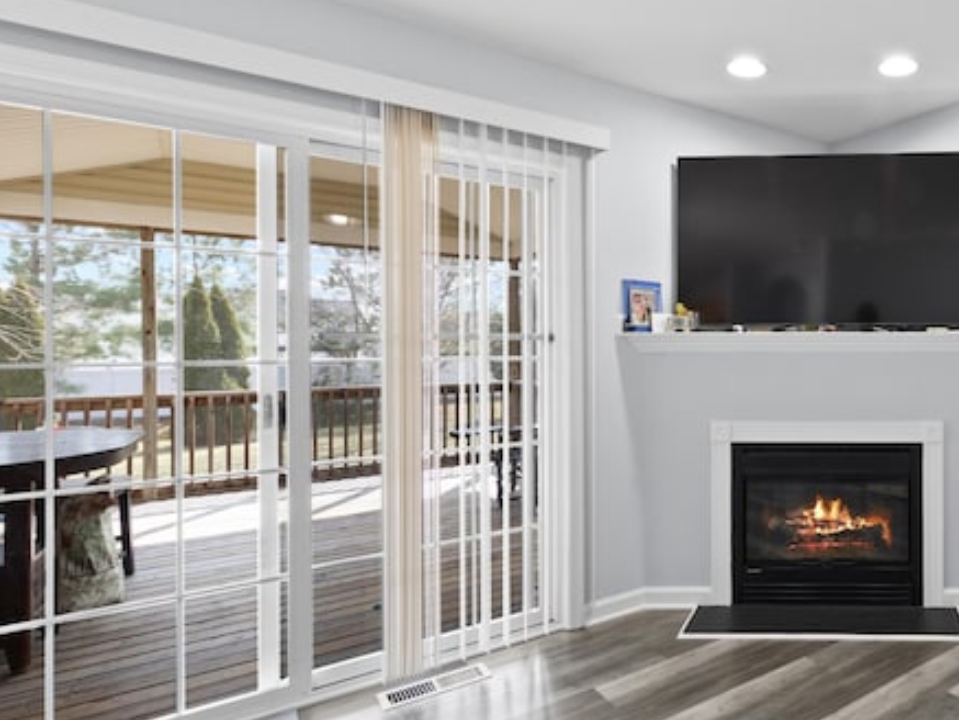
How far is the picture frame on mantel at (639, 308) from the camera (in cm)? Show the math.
Edge pixels: (641, 279), (641, 331)
True size ≈ 24.3 cm
Size in the image = 331 − 279 = 52 px
Focal length ≈ 710 px
Depth = focal length × true size ÷ size in the image = 710 × 24.3 ÷ 52 = 331.8 cm
